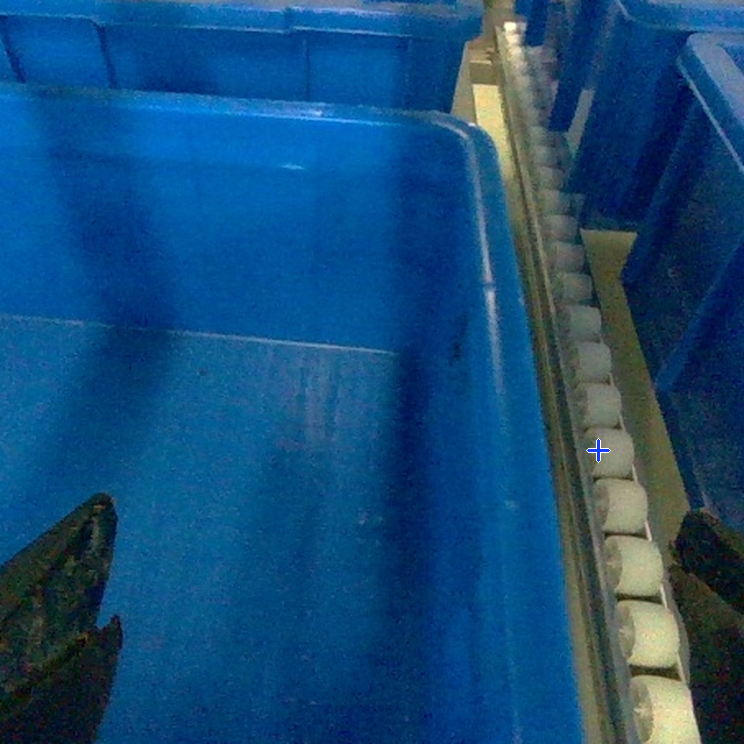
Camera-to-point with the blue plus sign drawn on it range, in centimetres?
39.8
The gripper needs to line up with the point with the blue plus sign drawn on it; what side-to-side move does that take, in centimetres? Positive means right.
15.4
